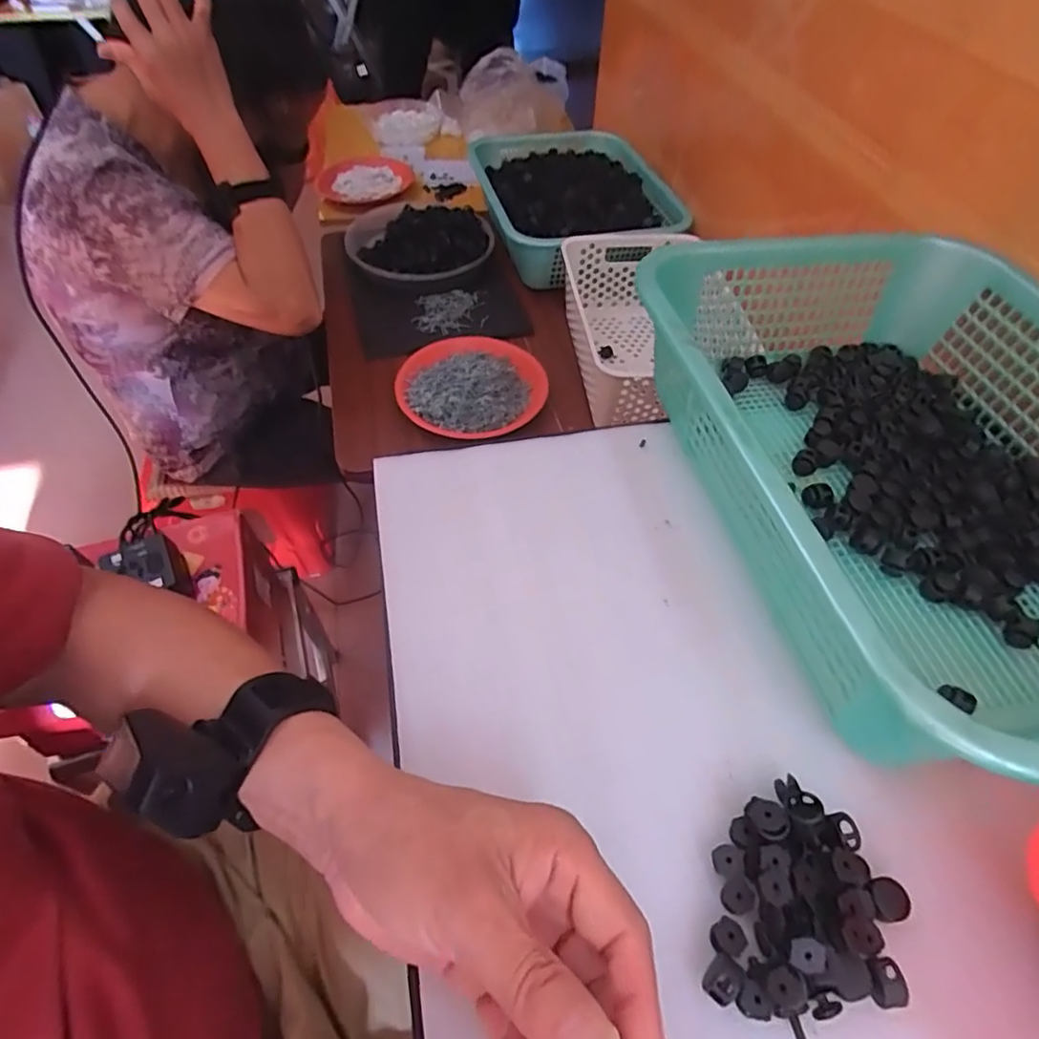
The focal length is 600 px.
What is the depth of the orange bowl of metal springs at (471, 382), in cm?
79.9
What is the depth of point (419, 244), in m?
0.949
